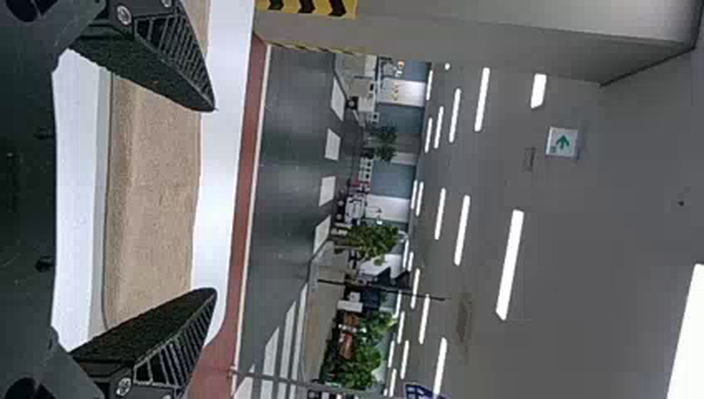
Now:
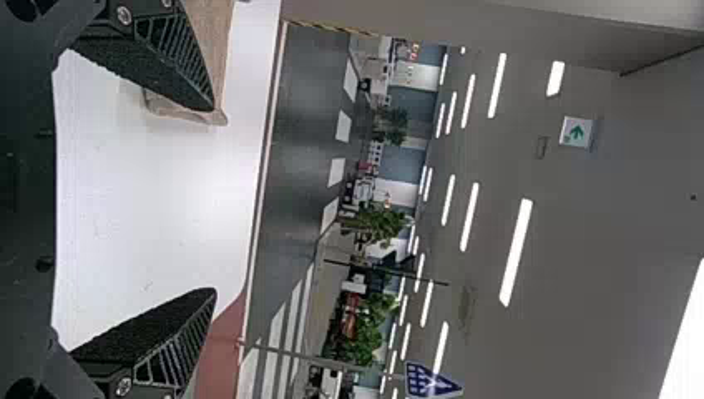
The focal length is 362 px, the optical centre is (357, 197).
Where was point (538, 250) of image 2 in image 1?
[532, 261]
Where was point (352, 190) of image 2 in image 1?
[344, 208]
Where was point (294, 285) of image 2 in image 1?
[288, 307]
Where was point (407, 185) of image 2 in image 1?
[399, 200]
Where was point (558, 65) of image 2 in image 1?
[540, 78]
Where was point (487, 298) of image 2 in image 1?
[484, 311]
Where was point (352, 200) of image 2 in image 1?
[344, 218]
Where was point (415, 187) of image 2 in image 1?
[407, 201]
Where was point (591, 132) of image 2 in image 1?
[577, 141]
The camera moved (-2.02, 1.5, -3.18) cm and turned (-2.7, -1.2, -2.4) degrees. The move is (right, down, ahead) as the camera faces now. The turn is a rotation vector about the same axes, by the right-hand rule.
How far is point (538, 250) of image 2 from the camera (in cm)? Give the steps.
Match in image 1: (532, 261)
Lens distortion: small
Without the rotation = (532, 261) rotated by (2.7, 1.2, 2.4) degrees = (538, 252)
Parallax in y = 252 - 250 = 2 px, too small to triangulate
Depth ≈ 364.3 cm
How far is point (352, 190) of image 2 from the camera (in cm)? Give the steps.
Match in image 1: (344, 208)
Lens distortion: small
Without the rotation = (344, 208) rotated by (2.7, 1.2, 2.4) degrees = (351, 191)
Parallax in x = 351 - 352 = -1 px, too small to triangulate
Depth ≈ 999.9 cm
